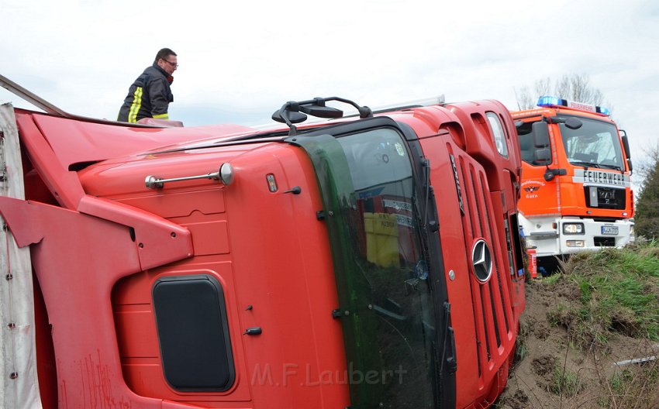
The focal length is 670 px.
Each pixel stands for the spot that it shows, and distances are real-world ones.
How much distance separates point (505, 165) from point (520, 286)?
2.39ft

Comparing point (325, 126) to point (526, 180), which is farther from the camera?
point (526, 180)

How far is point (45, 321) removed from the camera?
9.49ft

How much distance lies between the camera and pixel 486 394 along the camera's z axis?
323cm

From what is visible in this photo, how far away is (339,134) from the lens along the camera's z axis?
9.08ft

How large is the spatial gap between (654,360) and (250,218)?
2.58m

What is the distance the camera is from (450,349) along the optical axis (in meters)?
2.75

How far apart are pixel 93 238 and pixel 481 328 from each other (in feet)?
5.67

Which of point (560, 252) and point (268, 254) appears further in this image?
point (560, 252)

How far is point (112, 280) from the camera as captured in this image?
272 centimetres

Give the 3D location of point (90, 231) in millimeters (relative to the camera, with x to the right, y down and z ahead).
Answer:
(-982, 113, 2742)

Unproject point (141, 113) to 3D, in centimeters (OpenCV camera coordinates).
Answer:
(-145, -70, 514)

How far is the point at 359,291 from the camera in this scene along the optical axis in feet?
8.33

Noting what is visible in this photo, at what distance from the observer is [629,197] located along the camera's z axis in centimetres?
942

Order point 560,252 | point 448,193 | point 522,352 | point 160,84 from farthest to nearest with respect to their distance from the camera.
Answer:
1. point 560,252
2. point 160,84
3. point 522,352
4. point 448,193

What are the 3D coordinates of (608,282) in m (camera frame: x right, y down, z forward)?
(1.91, 0.53, 4.57)

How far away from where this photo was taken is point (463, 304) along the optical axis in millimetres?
2873

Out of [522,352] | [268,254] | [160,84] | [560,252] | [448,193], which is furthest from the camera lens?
[560,252]

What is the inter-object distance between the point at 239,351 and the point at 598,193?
7.39 m

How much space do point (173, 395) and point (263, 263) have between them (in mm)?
695

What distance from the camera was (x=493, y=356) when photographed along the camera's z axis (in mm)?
3129

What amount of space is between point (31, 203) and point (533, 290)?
3.26m

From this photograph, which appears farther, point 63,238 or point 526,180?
point 526,180
